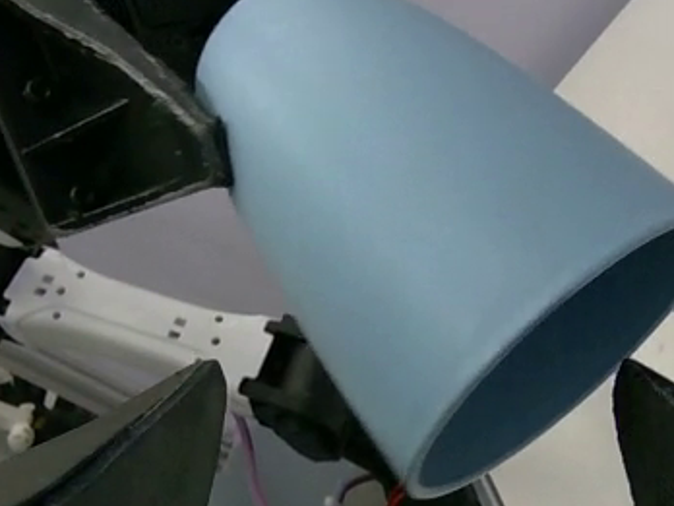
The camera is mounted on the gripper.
The light blue cup seen at (428, 220) is how far from the camera? I need it in m. No need to be exact. Reply in plain English.

The light blue cup seen at (428, 220) has a depth from the camera of 0.12 metres.

The spot at pixel (574, 501) is how far from the camera? I need it in m. No need to be exact. Reply in plain English.

The depth of the spot at pixel (574, 501) is 0.45 metres.

I'd like the distance from the camera to the spot at pixel (124, 357). I need it in m. No need to be exact. Reply in plain English.

The distance between the camera and the spot at pixel (124, 357) comes out to 0.56 metres.

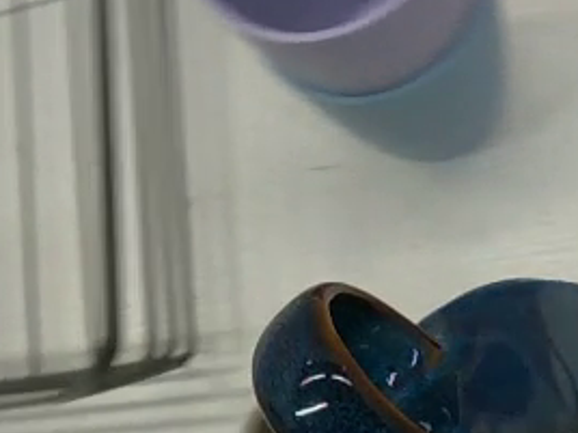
The dark blue mug seen at (563, 399) is how far from the camera? I need it in m. No need to be exact. Reply in plain English.

The dark blue mug seen at (563, 399) has a depth from the camera of 0.10 metres.

The spot at pixel (337, 412) is how far from the camera? I need it in m. No need to be exact. Reply in plain English.

The depth of the spot at pixel (337, 412) is 0.10 metres.

I'd like the distance from the camera to the spot at pixel (208, 229). I need it in m. No need to be exact. Reply in plain English.

The distance between the camera and the spot at pixel (208, 229) comes out to 0.38 metres.

